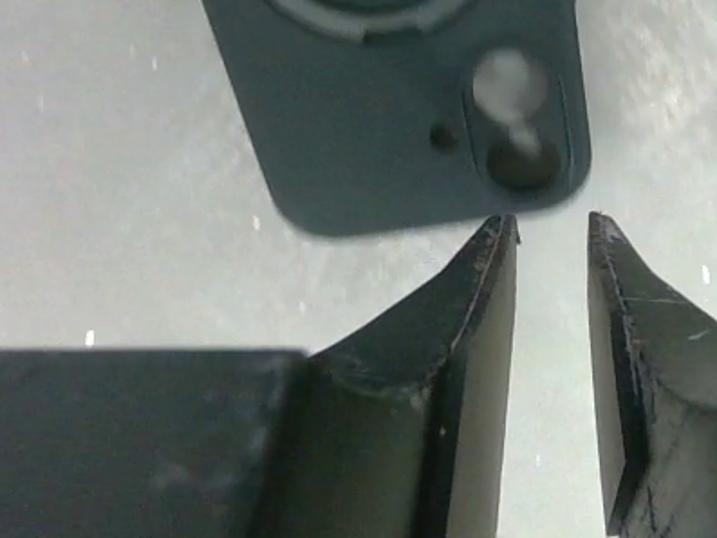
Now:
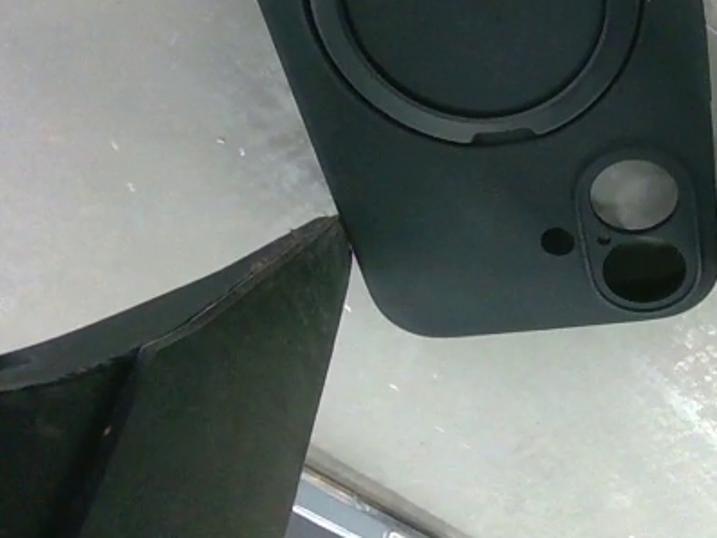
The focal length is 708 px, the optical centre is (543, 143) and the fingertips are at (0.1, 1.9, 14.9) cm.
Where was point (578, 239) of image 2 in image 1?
[463, 134]
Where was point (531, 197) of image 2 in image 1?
[419, 94]
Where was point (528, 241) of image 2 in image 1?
[417, 137]
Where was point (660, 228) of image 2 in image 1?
[535, 122]
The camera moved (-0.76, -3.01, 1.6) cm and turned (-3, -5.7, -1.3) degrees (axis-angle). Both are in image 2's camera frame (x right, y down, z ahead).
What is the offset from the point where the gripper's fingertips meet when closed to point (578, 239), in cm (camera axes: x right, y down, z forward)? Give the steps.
In image 1: (463, 134)
Lens distortion: small
Corrected for the turn = (463, 134) rotated by (3, 5.7, 1.3) degrees = (534, 96)
Shift in y = 96 - 239 = -143 px
Pixels from centre = 96 - 143 = -47 px
Depth = (focal length · move down - pixels from centre · move ahead) / shift = (708 · (-3.01) - (-47) · 1.6) / (-143) = (-2131.08 - (-75.2)) / (-143) = -2055.88 / (-143) = 14.4 cm
Right of the camera = (x - centre x) · depth / focal length = (578 - 543) · 14.4 / 708 = 0.7 cm
Down from the camera = (y - centre y) · depth / focal length = (239 - 143) · 14.4 / 708 = 2.0 cm
Offset = (right, down, depth) - fingertips = (0.7, 2.0, 14.4) - (0.1, 1.9, 14.9) = (0.6, 0.1, -0.5) cm
Between the fingers? yes
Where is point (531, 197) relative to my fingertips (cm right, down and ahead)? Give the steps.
In image 1: (419, 94)
Lens distortion: small
Corrected for the turn = (419, 94) rotated by (3, 5.7, 1.3) degrees = (492, 55)
Shift in y = 55 - 197 = -142 px
Pixels from centre = 55 - 143 = -88 px
Depth = (focal length · move down - pixels from centre · move ahead) / shift = (708 · (-3.01) - (-88) · 1.6) / (-142) = (-2131.08 - (-140.8)) / (-142) = -1990.28 / (-142) = 14.0 cm
Right of the camera = (x - centre x) · depth / focal length = (531 - 543) · 14.0 / 708 = -0.2 cm
Down from the camera = (y - centre y) · depth / focal length = (197 - 143) · 14.0 / 708 = 1.1 cm
Offset = (right, down, depth) - fingertips = (-0.2, 1.1, 14.0) - (0.1, 1.9, 14.9) = (-0.3, -0.8, -0.9) cm
Between the fingers? maybe
